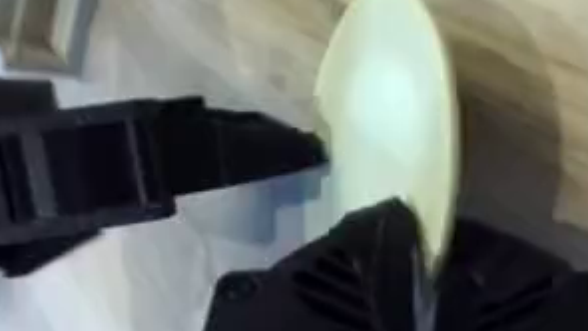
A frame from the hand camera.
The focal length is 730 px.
Operator: Distance of the spot at pixel column 116, row 236 from the lens? Reply in plain English.
Robot: It's about 417 mm away.
Operator: Distance of the spot at pixel column 226, row 2 from the lens? Reply in plain English.
Robot: It's about 335 mm away.
Operator: Distance of the spot at pixel column 525, row 272 from the lens? Reply in plain English.
Robot: It's about 147 mm away.
